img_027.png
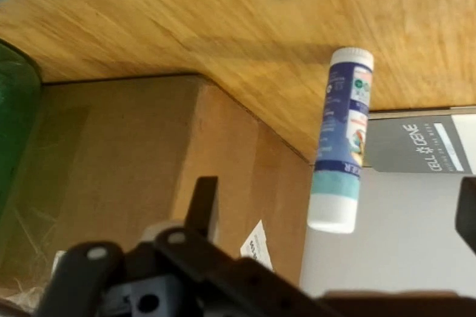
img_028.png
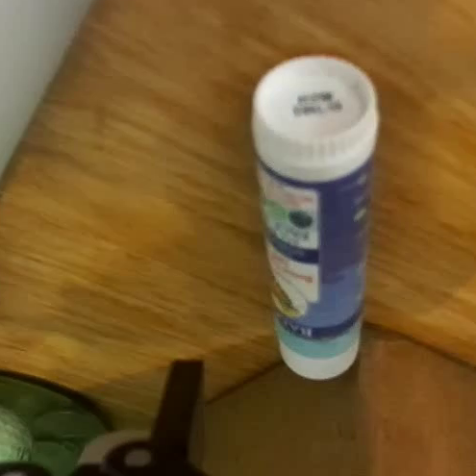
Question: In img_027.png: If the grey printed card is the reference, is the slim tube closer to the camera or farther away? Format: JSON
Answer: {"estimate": "closer"}

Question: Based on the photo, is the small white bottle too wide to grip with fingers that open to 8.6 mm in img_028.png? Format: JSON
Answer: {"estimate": true}

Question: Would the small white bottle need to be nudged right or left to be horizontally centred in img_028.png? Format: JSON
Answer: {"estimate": "left"}

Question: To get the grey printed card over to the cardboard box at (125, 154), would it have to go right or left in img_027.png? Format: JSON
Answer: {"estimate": "left"}

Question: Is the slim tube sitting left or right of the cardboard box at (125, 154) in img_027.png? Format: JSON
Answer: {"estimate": "right"}

